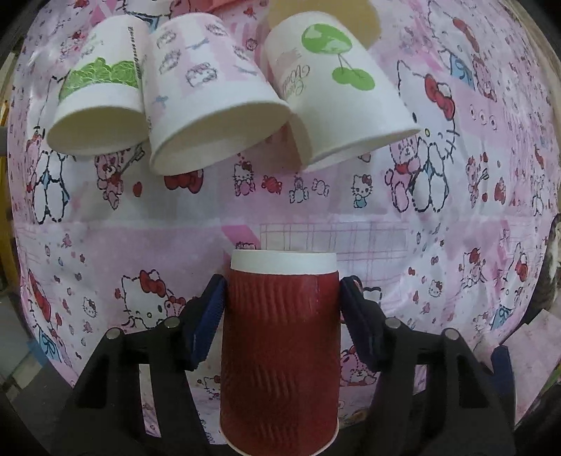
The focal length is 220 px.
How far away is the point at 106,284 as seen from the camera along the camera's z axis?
0.129 meters

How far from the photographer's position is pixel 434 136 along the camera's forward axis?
0.146 m

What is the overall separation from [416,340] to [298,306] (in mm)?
55

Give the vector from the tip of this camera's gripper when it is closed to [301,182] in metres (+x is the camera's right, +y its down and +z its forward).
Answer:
(0.013, -0.063, 0.010)

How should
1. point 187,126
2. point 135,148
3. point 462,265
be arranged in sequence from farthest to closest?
point 462,265 → point 135,148 → point 187,126

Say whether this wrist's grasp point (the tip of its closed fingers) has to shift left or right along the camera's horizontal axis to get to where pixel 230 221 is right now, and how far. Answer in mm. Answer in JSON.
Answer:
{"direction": "left", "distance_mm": 34}

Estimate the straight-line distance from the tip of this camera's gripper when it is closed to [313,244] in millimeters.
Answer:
37

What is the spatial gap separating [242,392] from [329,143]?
126 millimetres

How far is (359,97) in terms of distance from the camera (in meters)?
0.072

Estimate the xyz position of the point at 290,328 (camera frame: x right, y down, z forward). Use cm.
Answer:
(0.4, 4.8, 9.1)

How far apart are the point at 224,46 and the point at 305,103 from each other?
4.5 centimetres

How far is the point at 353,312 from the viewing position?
0.299 feet

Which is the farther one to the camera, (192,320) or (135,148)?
(135,148)

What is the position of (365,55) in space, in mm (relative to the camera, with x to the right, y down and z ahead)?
(40, -82, 74)

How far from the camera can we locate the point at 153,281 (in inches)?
5.41

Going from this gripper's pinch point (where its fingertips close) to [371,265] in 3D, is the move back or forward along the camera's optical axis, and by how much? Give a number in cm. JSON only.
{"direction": "forward", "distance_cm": 2.7}

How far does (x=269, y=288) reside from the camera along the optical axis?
96mm

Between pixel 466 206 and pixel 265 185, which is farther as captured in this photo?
pixel 466 206

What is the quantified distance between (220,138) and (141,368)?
19.9cm

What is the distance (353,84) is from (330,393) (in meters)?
0.155

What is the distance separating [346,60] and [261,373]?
0.150 meters

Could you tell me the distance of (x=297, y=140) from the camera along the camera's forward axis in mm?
102

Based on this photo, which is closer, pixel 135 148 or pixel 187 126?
pixel 187 126

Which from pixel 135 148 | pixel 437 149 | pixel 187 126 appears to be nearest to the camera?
pixel 187 126

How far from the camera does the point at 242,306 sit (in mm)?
100

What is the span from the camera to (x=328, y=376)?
0.094 meters

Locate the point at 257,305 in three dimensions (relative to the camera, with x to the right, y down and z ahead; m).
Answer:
(-0.011, 0.038, 0.096)
